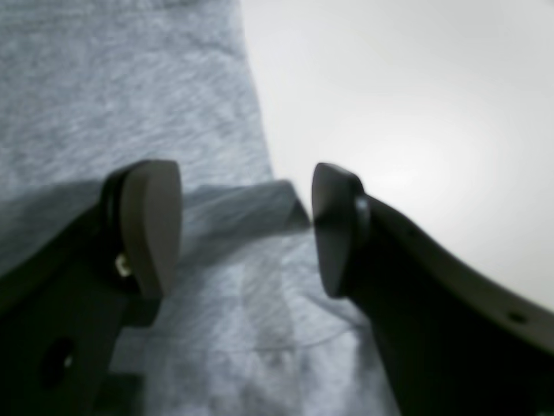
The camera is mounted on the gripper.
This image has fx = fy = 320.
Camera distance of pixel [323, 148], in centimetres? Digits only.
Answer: 15.5
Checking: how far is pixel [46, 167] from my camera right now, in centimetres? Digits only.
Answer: 13.0
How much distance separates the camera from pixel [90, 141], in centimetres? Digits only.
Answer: 13.5
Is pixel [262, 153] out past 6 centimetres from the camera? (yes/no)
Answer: Yes
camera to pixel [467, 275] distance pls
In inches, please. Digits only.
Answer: 2.5
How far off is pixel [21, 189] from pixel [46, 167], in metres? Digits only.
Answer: 0.014
